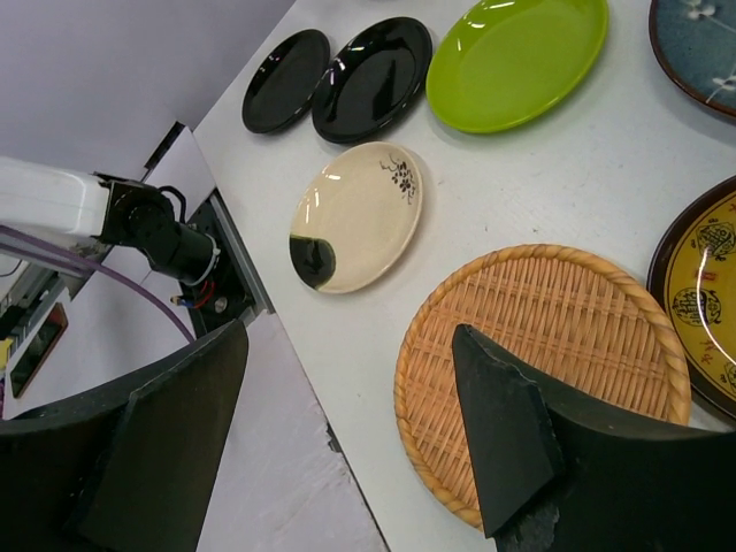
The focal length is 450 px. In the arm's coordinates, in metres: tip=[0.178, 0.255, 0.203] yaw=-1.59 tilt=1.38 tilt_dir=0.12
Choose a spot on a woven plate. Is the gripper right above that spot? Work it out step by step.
Woven plate: at (558, 305)
Where the gripper would land: (525, 413)
Gap right in the picture ≈ 0.034 m
Gap up in the picture ≈ 0.062 m
Picture right, in the arm's axes = (cos(yaw), sin(yaw)) = (cos(-1.59), sin(-1.59)) = (-0.019, -1.000)
Picture up, in the arm's axes = (-sin(yaw), cos(yaw)) = (1.000, -0.019)
Move = gap right · picture right + gap up · picture up = 0.034 · (-0.019, -1.000) + 0.062 · (1.000, -0.019) = (0.061, -0.035) m
Target = tip + move = (0.178, 0.255) + (0.061, -0.035) = (0.239, 0.220) m
Length of the move = √(0.061² + (-0.035)²) = 0.070 m
Lined up (within 0.02 m)? 0.070 ≥ 0.02, so no
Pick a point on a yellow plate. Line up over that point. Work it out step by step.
Yellow plate: at (694, 265)
Where the gripper would land: (525, 413)
Gap right in the picture ≈ 0.110 m
Gap up in the picture ≈ 0.071 m
Picture right, in the arm's axes = (cos(yaw), sin(yaw)) = (cos(-1.59), sin(-1.59)) = (-0.019, -1.000)
Picture up, in the arm's axes = (-sin(yaw), cos(yaw)) = (1.000, -0.019)
Move = gap right · picture right + gap up · picture up = 0.110 · (-0.019, -1.000) + 0.071 · (1.000, -0.019) = (0.069, -0.111) m
Target = tip + move = (0.178, 0.255) + (0.069, -0.111) = (0.247, 0.144) m
Length of the move = √(0.069² + (-0.111)²) = 0.131 m
Lined up to begin with (within 0.02 m)? 0.131 ≥ 0.02, so no
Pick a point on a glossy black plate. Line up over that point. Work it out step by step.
Glossy black plate: at (372, 81)
Where the gripper would land: (525, 413)
Gap right in the picture ≈ -0.108 m
Gap up in the picture ≈ 0.352 m
Picture right, in the arm's axes = (cos(yaw), sin(yaw)) = (cos(-1.59), sin(-1.59)) = (-0.019, -1.000)
Picture up, in the arm's axes = (-sin(yaw), cos(yaw)) = (1.000, -0.019)
Move = gap right · picture right + gap up · picture up = -0.108 · (-0.019, -1.000) + 0.352 · (1.000, -0.019) = (0.354, 0.101) m
Target = tip + move = (0.178, 0.255) + (0.354, 0.101) = (0.532, 0.356) m
Length of the move = √(0.354² + 0.101²) = 0.368 m
Lined up to begin with (within 0.02 m)? 0.368 ≥ 0.02, so no
